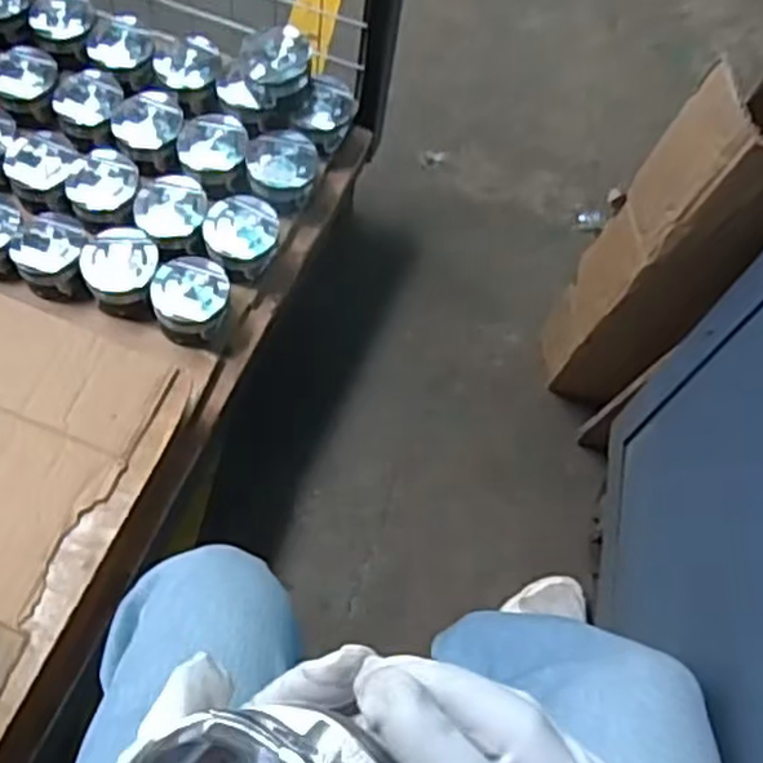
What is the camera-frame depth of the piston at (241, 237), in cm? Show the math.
Edge pixels: (244, 194), (245, 281)
Real size across the line of sight ≈ 9.9 cm
Size in the image = √((245 - 244)² + (281 - 194)²) = 87 px
Focal length ≈ 850 px
Depth = focal length × real size / size in the image = 850 × 9.9 / 87 = 96.7 cm
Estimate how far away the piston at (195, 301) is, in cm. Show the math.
Edge pixels: (190, 257), (190, 344)
Real size across the line of sight ≈ 9.7 cm
Size in the image = 344 - 257 = 87 px
Depth = focal length × real size / size in the image = 850 × 9.7 / 87 = 94.8 cm
